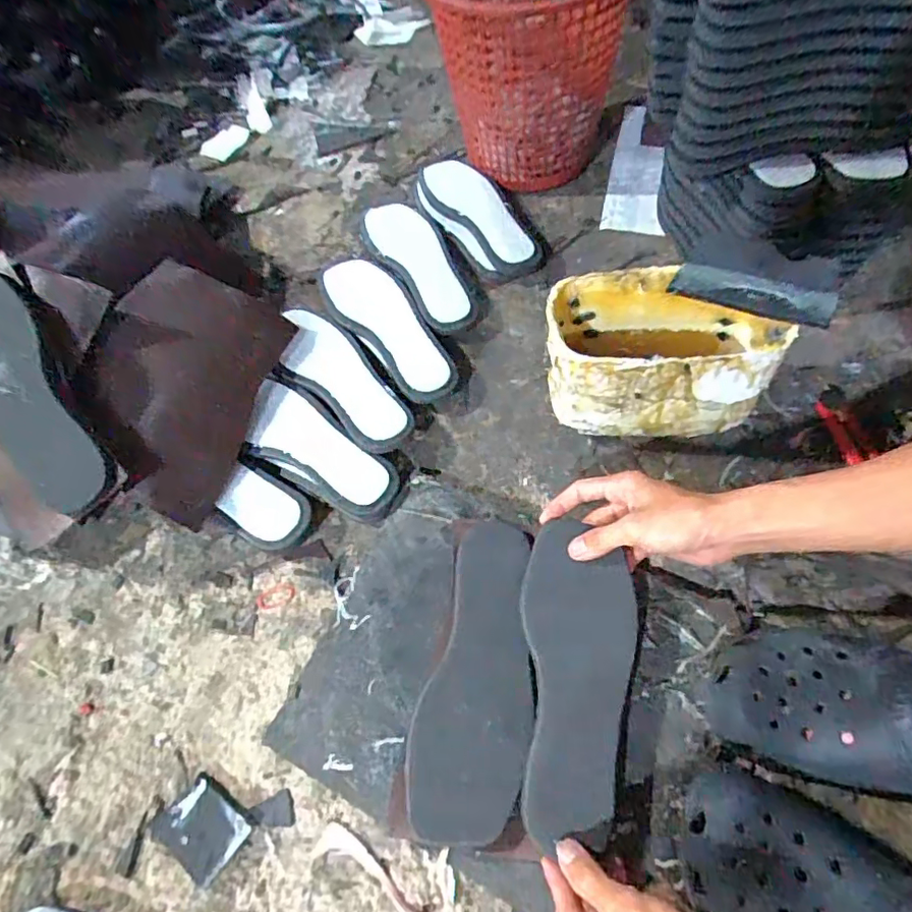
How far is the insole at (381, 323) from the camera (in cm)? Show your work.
Edge pixels: (335, 264), (451, 393)
Real size ≈ 20.1 cm
Size in the image = √((451 − 335)² + (393 − 264)²) = 173 px
Focal length ≈ 570 px
Depth = focal length × real size ÷ size in the image = 570 × 20.1 ÷ 173 = 66.2 cm
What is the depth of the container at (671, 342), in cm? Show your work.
Edge pixels: (547, 337), (798, 337)
Real size ≈ 24.1 cm
Size in the image = 798 − 547 = 251 px
Depth = focal length × real size ÷ size in the image = 570 × 24.1 ÷ 251 = 54.7 cm
